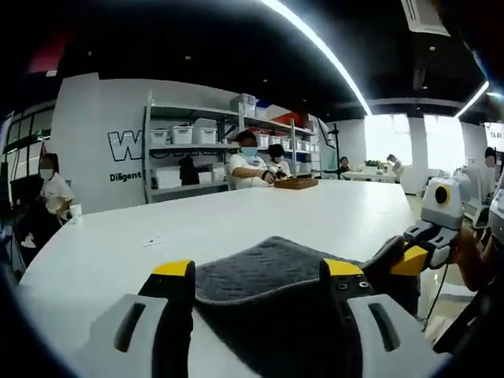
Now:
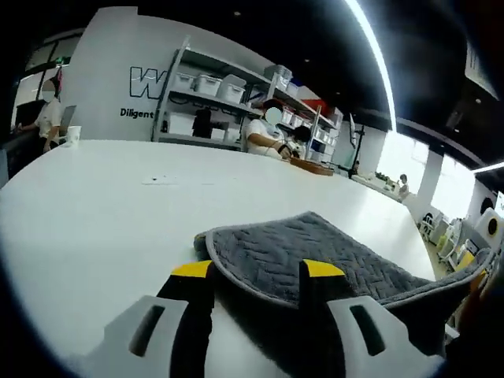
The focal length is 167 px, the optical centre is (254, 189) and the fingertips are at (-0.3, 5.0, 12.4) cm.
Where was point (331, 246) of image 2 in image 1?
[284, 261]
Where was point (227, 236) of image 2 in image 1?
[198, 271]
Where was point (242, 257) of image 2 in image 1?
[208, 282]
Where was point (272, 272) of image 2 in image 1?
[226, 289]
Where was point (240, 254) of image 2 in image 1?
[206, 281]
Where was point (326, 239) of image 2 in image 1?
[282, 256]
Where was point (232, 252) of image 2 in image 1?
[201, 281]
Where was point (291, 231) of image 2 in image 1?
[250, 258]
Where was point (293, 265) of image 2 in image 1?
[243, 282]
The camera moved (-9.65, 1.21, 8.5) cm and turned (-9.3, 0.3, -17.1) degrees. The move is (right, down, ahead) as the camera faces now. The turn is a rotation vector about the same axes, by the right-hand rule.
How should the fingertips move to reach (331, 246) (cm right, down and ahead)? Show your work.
In image 1: (284, 261)
Lens distortion: too large to triangulate
Depth ~ 22.1 cm
Right of the camera ~ 11.4 cm
Down from the camera ~ 8.5 cm
Offset = (right, down, depth) - fingertips = (11.4, 8.5, 22.1) - (-0.3, 5.0, 12.4) = (11.7, 3.5, 9.7) cm
If I closed now, would that point be between the fingertips? no
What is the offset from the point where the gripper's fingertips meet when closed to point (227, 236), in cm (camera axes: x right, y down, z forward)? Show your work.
In image 1: (198, 271)
Lens distortion: too large to triangulate
Depth ~ 17.7 cm
Right of the camera ~ -3.0 cm
Down from the camera ~ 5.2 cm
Offset = (right, down, depth) - fingertips = (-3.0, 5.2, 17.7) - (-0.3, 5.0, 12.4) = (-2.7, 0.2, 5.3) cm
If I closed now, would that point be between the fingertips? no
